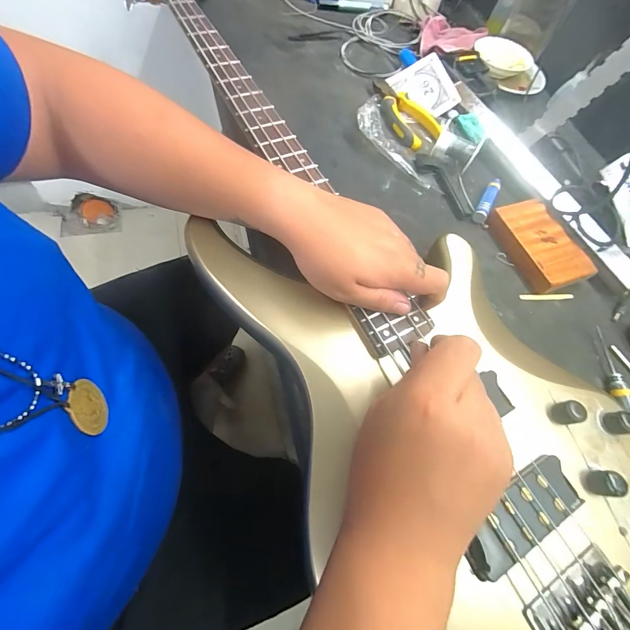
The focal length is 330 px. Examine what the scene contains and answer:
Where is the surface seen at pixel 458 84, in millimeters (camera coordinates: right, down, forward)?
(222, -357, 503)

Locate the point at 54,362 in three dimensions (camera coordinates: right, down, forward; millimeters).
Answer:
(-183, 33, 227)

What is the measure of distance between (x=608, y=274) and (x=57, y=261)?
1.949 ft

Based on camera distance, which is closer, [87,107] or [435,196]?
[87,107]

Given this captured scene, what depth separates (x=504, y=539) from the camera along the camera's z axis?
237 millimetres

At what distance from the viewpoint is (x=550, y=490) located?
25.7 centimetres

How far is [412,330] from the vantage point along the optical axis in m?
0.30

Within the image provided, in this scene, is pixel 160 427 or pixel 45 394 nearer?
pixel 45 394

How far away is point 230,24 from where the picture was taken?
56.3cm

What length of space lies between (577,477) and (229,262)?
0.35 m

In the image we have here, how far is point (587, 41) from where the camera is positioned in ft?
1.77

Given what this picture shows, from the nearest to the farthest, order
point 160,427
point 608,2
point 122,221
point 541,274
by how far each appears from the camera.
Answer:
1. point 160,427
2. point 541,274
3. point 608,2
4. point 122,221

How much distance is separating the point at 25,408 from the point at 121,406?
102 millimetres

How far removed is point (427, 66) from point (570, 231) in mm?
339

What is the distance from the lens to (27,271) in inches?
8.91

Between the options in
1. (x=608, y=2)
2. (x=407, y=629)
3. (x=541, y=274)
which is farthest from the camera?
(x=608, y=2)

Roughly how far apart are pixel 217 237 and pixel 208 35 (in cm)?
34.7

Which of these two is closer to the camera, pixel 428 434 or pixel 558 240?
pixel 428 434

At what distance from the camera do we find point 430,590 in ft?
0.58

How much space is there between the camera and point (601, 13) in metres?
0.51

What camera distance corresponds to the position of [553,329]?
389mm

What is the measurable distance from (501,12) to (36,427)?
2.976ft

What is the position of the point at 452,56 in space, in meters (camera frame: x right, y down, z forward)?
(0.235, -0.445, 0.555)
